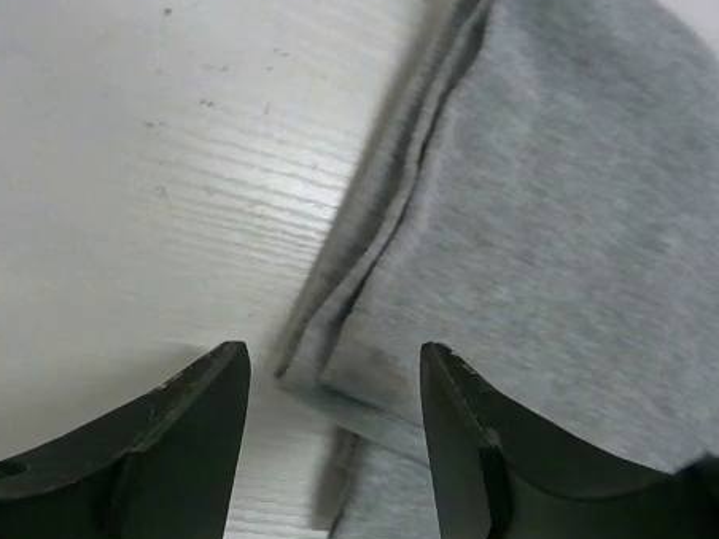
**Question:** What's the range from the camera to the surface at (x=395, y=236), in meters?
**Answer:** Approximately 0.173 meters.

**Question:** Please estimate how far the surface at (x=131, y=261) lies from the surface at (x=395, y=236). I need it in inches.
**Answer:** Approximately 2.7 inches.

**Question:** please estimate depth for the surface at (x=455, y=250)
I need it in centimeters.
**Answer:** Approximately 17.8 centimeters.

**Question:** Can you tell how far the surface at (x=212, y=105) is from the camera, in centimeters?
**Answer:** Approximately 16.1 centimeters.

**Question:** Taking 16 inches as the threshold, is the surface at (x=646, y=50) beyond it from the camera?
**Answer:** No.

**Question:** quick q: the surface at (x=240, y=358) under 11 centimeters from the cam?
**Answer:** No.

